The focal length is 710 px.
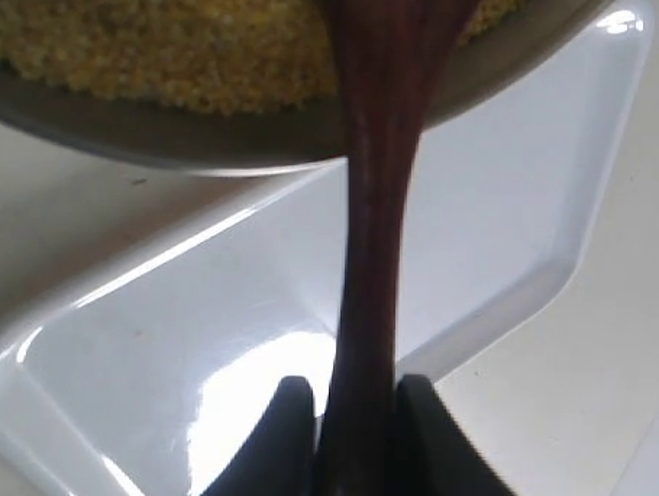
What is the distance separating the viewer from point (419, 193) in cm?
26.5

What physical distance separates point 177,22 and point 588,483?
1.002m

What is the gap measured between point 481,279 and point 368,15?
25.8 centimetres

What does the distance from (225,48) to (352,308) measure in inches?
1.61

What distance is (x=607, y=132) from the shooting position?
12.29 inches

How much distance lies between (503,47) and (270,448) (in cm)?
8.1

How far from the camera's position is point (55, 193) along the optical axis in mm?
174

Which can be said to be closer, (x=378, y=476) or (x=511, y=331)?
(x=378, y=476)

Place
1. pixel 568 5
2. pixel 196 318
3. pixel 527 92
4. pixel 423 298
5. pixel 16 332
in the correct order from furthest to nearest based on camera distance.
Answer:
pixel 423 298 > pixel 527 92 > pixel 196 318 > pixel 16 332 > pixel 568 5

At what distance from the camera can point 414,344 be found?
34.7 centimetres

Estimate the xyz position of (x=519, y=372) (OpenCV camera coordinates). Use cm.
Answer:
(12.7, 8.3, 47.5)

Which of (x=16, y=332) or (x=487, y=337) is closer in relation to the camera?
(x=16, y=332)

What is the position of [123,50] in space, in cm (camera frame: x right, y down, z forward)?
(-2.6, -2.5, 9.3)

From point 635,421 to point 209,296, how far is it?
774mm

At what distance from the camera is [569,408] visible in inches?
24.54

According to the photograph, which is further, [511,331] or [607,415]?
[607,415]

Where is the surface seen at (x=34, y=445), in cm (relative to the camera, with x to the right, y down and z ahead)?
(-9.1, 6.1, 22.7)

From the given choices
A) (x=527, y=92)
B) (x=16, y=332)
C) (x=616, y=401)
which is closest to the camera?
(x=16, y=332)

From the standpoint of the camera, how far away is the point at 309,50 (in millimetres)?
108

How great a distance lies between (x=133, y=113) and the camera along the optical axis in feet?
0.321

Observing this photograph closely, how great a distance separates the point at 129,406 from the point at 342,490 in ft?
0.518

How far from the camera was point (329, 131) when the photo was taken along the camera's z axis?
11.5cm

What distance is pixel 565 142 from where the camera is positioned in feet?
1.005
